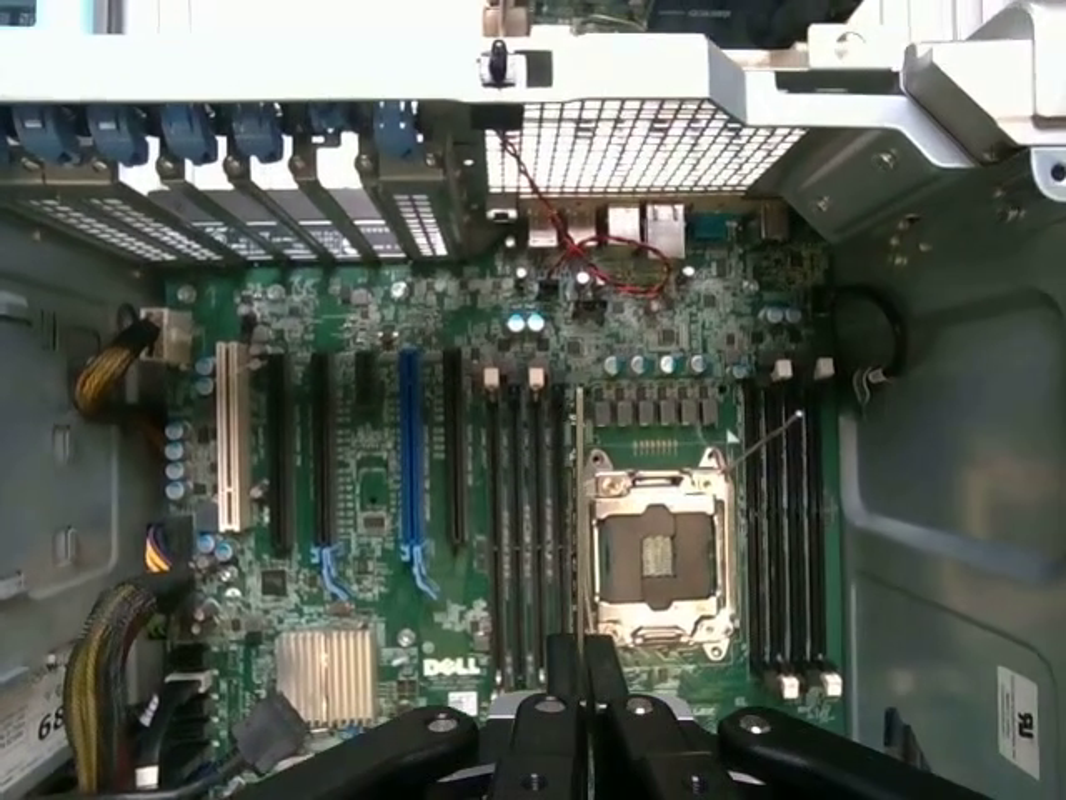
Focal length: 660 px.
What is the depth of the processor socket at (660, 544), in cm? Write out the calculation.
Physical span ≈ 8.3 cm
Endpoints: (659, 471), (662, 644)
Span in the image = √((662 - 659)² + (644 - 471)²) = 173 px
Depth = focal length · physical span / span in the image = 660 · 8.3 / 173 = 31.7 cm
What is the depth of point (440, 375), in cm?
31.4
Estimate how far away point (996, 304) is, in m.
0.213
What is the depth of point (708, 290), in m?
0.320
